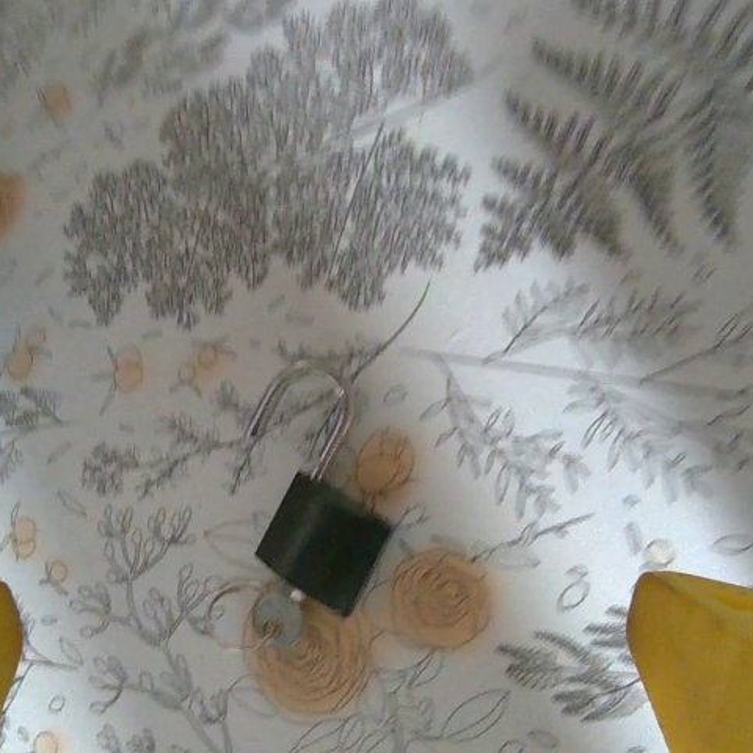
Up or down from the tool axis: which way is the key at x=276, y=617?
down

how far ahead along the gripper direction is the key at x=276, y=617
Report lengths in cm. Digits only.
6.3

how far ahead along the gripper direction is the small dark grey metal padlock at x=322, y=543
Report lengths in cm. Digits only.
6.2

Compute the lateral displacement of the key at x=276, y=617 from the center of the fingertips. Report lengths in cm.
left 1.2

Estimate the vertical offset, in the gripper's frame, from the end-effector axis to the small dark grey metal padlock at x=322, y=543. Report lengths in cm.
down 4.0

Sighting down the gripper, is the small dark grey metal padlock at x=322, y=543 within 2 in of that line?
yep

